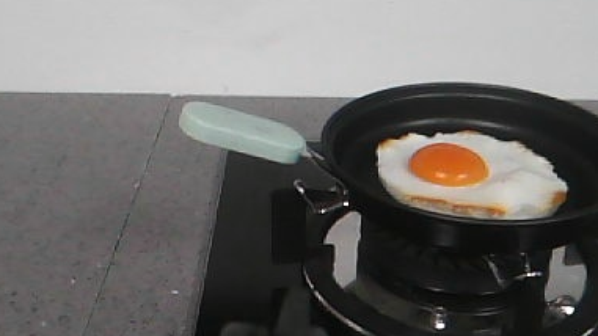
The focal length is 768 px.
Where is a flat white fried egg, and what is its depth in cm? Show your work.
Pixel: (473, 176)
Edge pixels: (379, 166), (563, 181)
Size in pixels = √((563 − 379)² + (181 − 166)²) = 185 px
True size ≈ 9.8 cm
Distance = focal length × true size ÷ size in pixels = 768 × 9.8 ÷ 185 = 40.7 cm
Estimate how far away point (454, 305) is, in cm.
41.4
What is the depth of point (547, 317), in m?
0.415
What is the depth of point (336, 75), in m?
0.698
